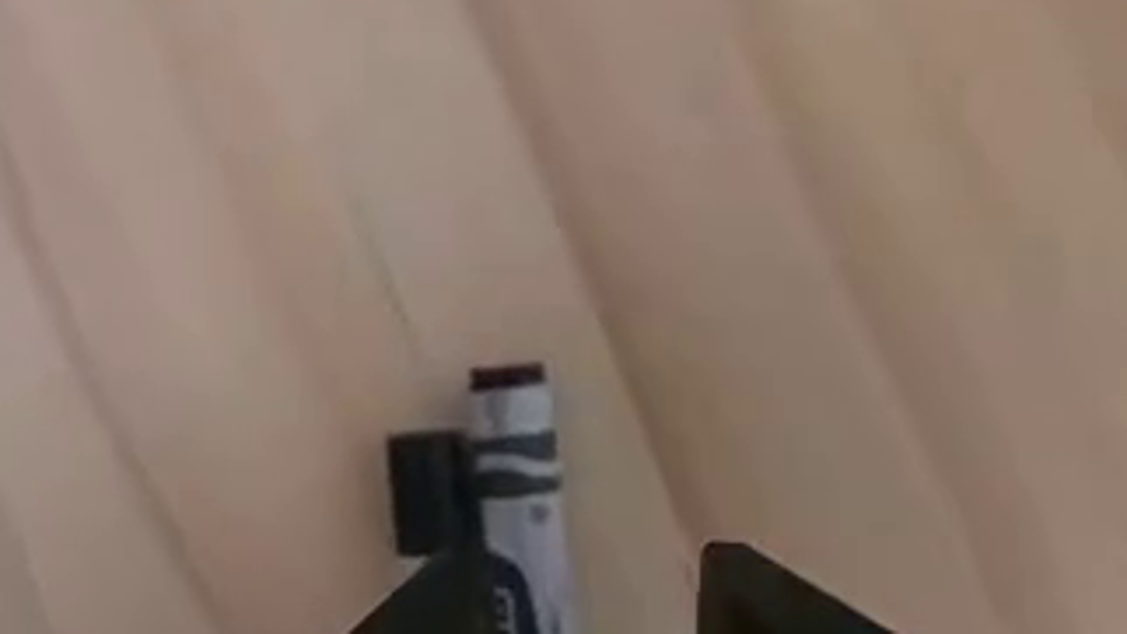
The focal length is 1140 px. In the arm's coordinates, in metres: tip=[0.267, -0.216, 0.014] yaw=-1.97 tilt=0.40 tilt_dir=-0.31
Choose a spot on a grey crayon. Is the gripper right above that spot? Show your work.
Grey crayon: pixel (523, 625)
Where the gripper would land: (592, 561)
Offset right in the image ≈ -0.007 m
Offset up in the image ≈ -0.006 m
Image right, in the arm's axes = (cos(yaw), sin(yaw)) = (cos(-1.97), sin(-1.97)) = (-0.389, -0.921)
Image up, in the arm's axes = (-sin(yaw), cos(yaw)) = (0.921, -0.389)
Move = offset right · image right + offset up · image up = -0.007 · (-0.389, -0.921) + (-0.006) · (0.921, -0.389) = (-0.003, 0.009) m
New position = tip + move = (0.267, -0.216) + (-0.003, 0.009) = (0.264, -0.207) m
Length of the move = √((-0.003)² + 0.009²) = 0.009 m
Lined up (within 0.02 m)? 0.009 < 0.02, so yes
